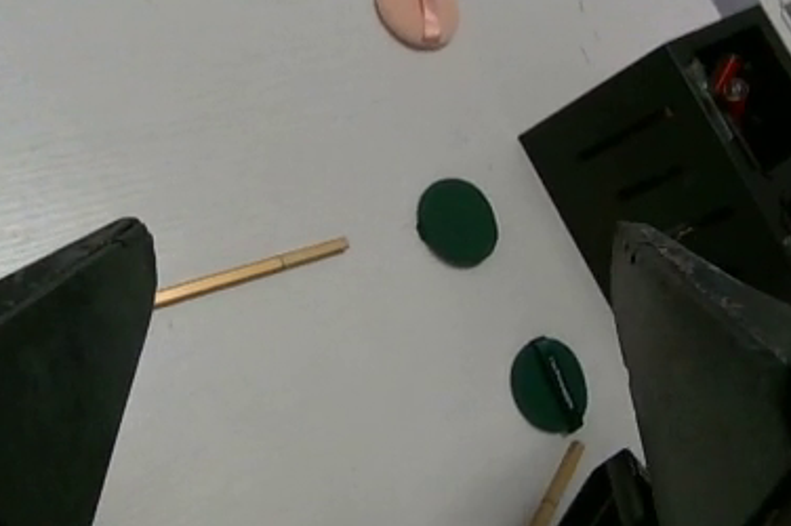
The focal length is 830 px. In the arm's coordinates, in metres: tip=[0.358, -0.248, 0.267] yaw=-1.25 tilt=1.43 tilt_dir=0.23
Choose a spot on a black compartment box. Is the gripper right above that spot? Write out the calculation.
Black compartment box: at (699, 139)
Going straight down, the gripper lands at: (77, 443)
Error right in the picture: about 0.257 m
Error up in the picture: about 0.160 m
Picture right, in the arm's axes = (cos(yaw), sin(yaw)) = (cos(-1.25), sin(-1.25)) = (0.315, -0.949)
Picture up, in the arm's axes = (-sin(yaw), cos(yaw)) = (0.949, 0.315)
Move = error right * picture right + error up * picture up = 0.257 * (0.315, -0.949) + 0.160 * (0.949, 0.315) = (0.233, -0.193) m
Goal = tip + move = (0.358, -0.248) + (0.233, -0.193) = (0.591, -0.441) m
Distance to move = sqrt(0.233^2 + (-0.193)^2) = 0.303 m
Lined up (within 0.02 m)? 0.303 >= 0.02, so no
